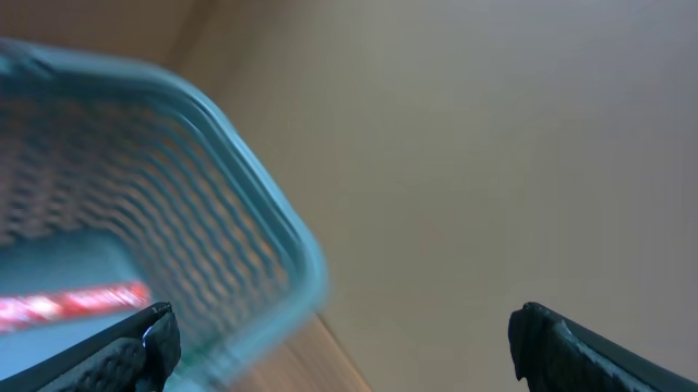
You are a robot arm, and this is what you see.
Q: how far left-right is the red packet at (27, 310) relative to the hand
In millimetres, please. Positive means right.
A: -340
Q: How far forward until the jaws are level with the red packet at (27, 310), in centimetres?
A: 20.8
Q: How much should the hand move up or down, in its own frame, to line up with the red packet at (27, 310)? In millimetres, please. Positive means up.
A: -199
